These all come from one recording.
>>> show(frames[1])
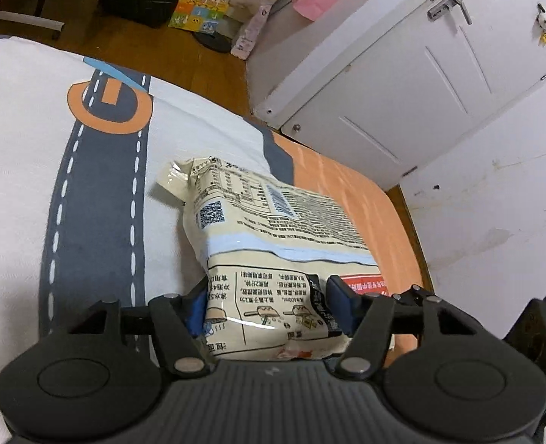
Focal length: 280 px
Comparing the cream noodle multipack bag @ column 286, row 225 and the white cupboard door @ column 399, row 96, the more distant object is the white cupboard door.
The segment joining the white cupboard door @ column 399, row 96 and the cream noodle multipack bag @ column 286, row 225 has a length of 116.7 cm.
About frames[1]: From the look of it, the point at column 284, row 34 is 107.0 cm from the camera.
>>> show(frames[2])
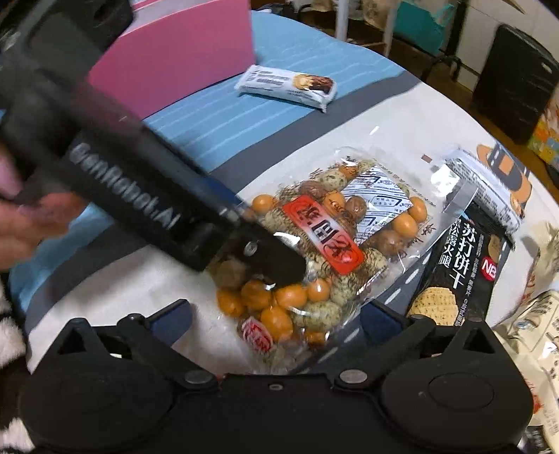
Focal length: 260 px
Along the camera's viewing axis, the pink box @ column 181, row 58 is 22.1 cm out.
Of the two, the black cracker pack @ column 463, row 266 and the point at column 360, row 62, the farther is the point at column 360, row 62.
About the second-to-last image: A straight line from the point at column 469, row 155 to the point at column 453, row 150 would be 11.0 cm long.
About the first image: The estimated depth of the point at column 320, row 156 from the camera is 35.3 cm.
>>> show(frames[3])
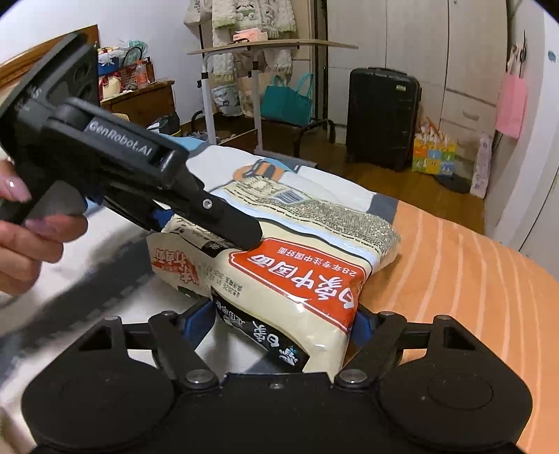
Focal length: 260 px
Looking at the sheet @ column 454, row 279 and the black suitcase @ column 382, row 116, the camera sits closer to the sheet.
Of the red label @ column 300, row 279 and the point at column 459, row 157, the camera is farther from the point at column 459, row 157.
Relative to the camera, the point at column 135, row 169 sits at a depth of 8.5 cm.
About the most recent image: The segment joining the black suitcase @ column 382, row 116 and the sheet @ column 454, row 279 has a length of 123.5 cm.
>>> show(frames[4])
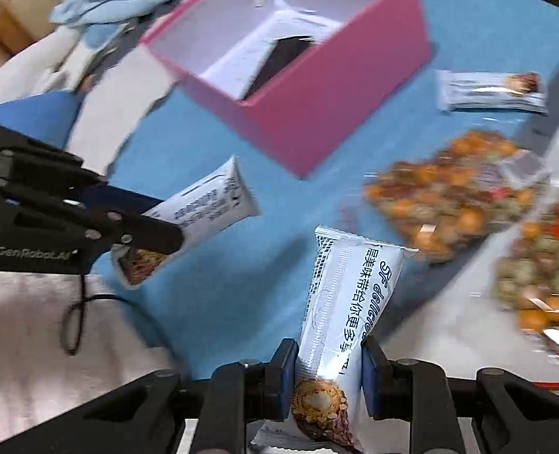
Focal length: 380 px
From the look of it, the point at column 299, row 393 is 12.3 cm from the camera.
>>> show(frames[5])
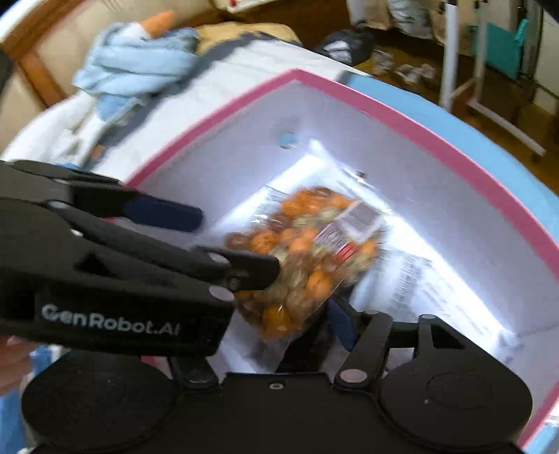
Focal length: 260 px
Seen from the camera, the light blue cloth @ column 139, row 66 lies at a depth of 47.2 cm.
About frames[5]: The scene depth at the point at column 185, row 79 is 53.4 cm.
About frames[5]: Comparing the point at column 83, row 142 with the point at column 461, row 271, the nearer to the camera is the point at column 461, row 271.
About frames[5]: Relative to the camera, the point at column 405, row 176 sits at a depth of 17.4 cm.
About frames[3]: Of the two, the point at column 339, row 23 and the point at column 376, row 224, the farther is the point at column 339, row 23.
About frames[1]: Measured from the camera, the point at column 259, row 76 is 115.7 cm away.
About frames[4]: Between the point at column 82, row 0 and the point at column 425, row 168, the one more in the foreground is the point at column 425, row 168.
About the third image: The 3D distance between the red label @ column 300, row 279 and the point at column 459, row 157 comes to 157.1 cm.
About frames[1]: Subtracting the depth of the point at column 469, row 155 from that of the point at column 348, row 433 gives -121.1 cm.
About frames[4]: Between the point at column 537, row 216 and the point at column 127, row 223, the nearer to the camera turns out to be the point at column 127, row 223.
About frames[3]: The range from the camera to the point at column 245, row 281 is 12.1 cm.
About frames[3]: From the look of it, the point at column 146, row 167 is 8.6 cm from the camera.
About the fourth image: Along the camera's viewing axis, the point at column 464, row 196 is 24.8 cm out.
